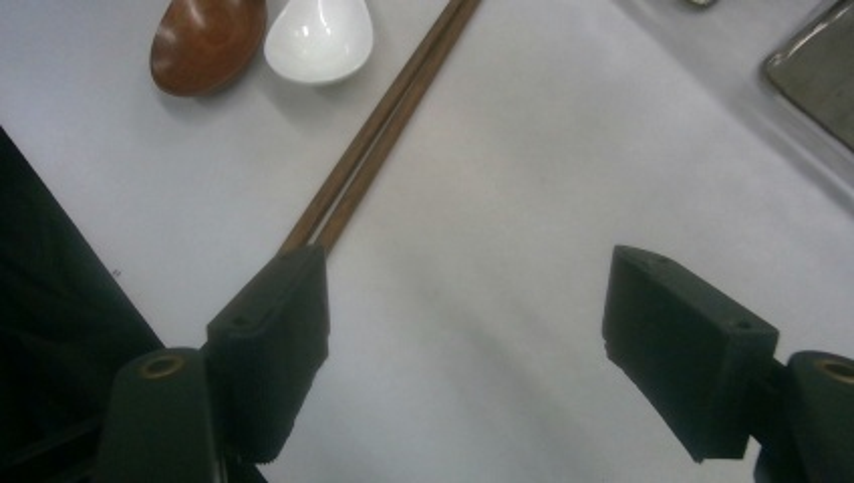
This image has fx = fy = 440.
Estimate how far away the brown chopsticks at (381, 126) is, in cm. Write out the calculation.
Actual span ≈ 1.4 cm
Edges: (369, 119), (398, 138)
Apparent span = √((398 - 369)² + (138 - 119)²) = 35 px
Distance from the camera = focal length · actual span / apparent span = 440 · 1.4 / 35 = 17.6 cm
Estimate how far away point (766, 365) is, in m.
0.07
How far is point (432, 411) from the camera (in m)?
0.16
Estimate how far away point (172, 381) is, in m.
0.06
